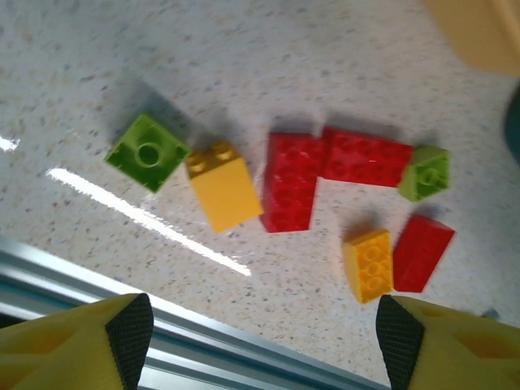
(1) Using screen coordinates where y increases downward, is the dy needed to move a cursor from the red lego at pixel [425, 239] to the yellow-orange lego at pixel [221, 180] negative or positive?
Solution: Negative
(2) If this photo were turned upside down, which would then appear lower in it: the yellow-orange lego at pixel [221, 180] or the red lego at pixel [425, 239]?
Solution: The yellow-orange lego
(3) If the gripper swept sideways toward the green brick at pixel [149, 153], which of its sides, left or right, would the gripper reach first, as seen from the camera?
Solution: Right
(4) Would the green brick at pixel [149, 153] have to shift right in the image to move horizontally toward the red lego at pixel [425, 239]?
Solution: Yes
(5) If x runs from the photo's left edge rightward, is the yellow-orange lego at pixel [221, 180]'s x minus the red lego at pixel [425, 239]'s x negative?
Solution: Yes
